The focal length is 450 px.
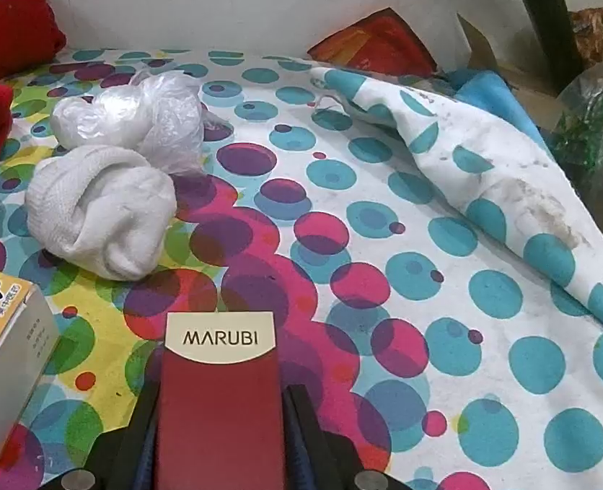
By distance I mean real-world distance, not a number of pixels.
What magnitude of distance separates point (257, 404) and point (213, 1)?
0.29 m

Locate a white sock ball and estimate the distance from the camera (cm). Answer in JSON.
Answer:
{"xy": [104, 208], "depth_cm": 13.7}

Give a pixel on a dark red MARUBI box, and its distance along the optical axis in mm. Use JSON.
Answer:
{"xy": [219, 432], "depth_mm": 84}

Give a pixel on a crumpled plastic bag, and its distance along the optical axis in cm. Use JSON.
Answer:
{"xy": [147, 115], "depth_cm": 17.4}

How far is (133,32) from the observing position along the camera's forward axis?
0.29 meters

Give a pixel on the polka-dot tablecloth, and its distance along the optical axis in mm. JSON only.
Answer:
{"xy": [479, 302], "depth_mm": 172}

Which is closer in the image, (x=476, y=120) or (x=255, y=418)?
(x=255, y=418)

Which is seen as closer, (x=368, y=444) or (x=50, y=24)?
(x=368, y=444)

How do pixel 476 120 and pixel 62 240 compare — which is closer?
pixel 62 240

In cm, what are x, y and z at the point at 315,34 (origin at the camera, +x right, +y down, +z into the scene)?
(1.6, -15.7, 30.7)

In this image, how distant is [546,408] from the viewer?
0.14m

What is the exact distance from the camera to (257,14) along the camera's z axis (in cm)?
29.3

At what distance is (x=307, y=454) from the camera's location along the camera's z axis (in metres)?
0.08

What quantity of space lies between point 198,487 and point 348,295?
0.10 meters

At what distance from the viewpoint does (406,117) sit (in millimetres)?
202

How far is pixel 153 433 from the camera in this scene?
0.265 ft

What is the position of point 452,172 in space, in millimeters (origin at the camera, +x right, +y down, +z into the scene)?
(70, -33, 193)

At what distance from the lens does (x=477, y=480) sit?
11.9cm

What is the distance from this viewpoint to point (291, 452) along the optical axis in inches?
3.41

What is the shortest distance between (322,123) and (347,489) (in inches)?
8.32

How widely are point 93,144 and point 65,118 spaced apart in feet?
0.09
